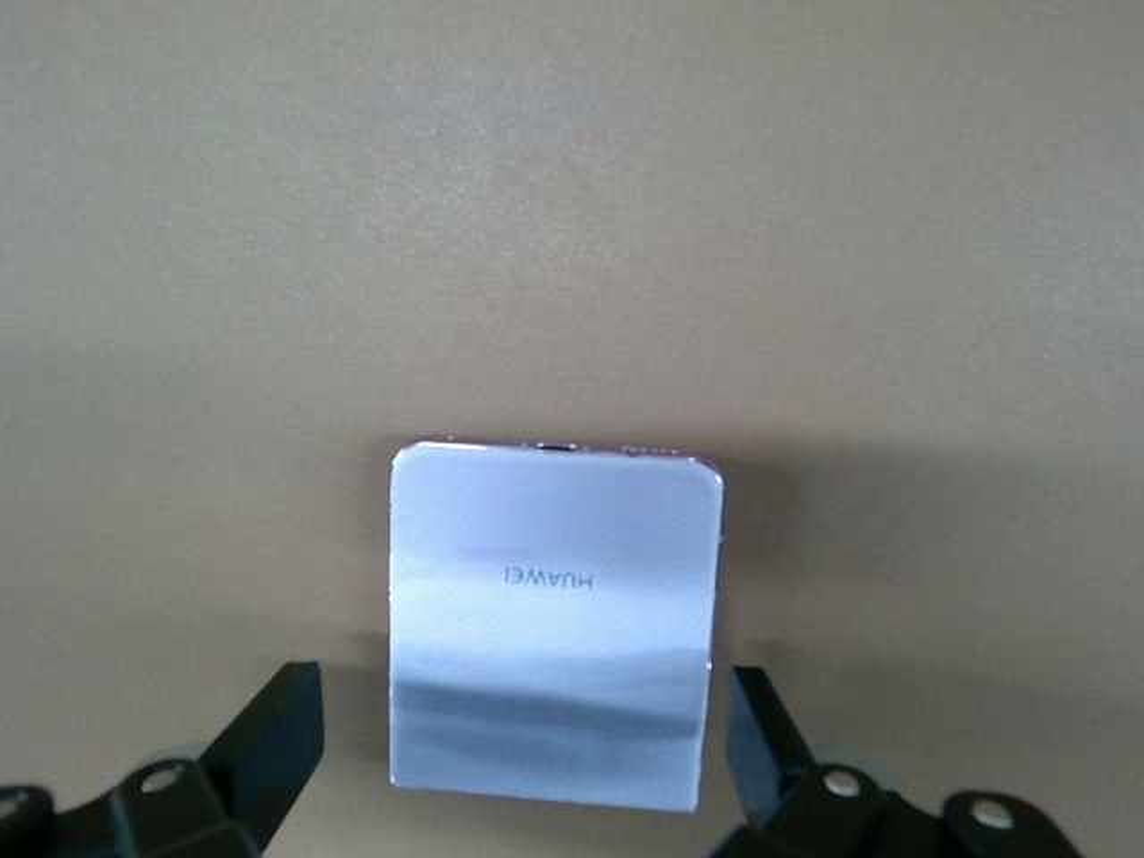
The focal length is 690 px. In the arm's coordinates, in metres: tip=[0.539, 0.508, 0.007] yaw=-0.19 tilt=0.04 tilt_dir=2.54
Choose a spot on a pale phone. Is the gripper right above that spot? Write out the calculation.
Pale phone: pixel (555, 622)
Where the gripper would land: (531, 683)
Gap right in the picture ≈ 0.006 m
Gap up in the picture ≈ 0.016 m
Picture right, in the arm's axes = (cos(yaw), sin(yaw)) = (cos(-0.19), sin(-0.19)) = (0.982, -0.189)
Picture up, in the arm's axes = (-sin(yaw), cos(yaw)) = (0.189, 0.982)
Move = gap right × picture right + gap up × picture up = 0.006 × (0.982, -0.189) + 0.016 × (0.189, 0.982) = (0.009, 0.015) m
New position = tip + move = (0.539, 0.508) + (0.009, 0.015) = (0.548, 0.523) m
Distance to move = √(0.009² + 0.015²) = 0.017 m
Lined up (within 0.02 m)? 0.017 < 0.02, so yes
